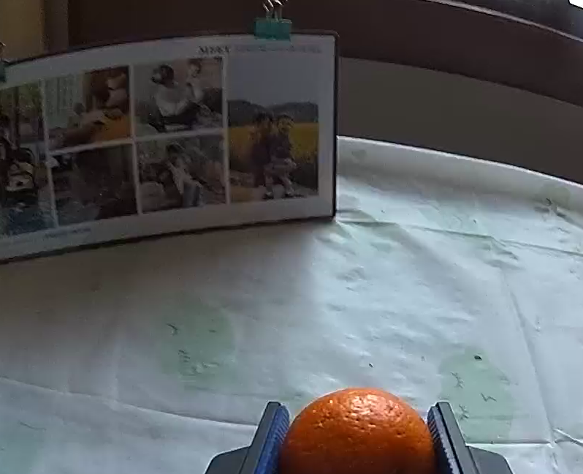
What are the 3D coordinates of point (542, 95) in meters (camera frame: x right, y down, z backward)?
(0.396, -0.247, -0.628)

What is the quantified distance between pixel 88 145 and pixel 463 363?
0.929ft

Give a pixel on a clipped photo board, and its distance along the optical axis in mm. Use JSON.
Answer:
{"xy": [148, 146], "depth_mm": 302}

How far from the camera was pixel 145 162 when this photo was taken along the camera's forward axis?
30.5 cm

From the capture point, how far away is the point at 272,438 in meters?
0.10

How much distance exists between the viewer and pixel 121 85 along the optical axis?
28.6cm

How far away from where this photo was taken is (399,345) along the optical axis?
241 millimetres

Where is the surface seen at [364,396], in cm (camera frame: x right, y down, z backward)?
(1.7, 3.8, -10.3)

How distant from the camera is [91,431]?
0.19 m

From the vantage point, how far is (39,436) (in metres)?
0.18

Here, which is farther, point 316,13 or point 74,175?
point 316,13

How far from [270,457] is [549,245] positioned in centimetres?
33.7

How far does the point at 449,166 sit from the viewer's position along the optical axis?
408 mm

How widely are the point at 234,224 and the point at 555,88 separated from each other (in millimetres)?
599

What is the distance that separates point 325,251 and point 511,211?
0.19 meters

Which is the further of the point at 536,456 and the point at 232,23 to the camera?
the point at 232,23

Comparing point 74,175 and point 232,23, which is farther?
point 232,23

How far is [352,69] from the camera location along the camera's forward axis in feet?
2.14
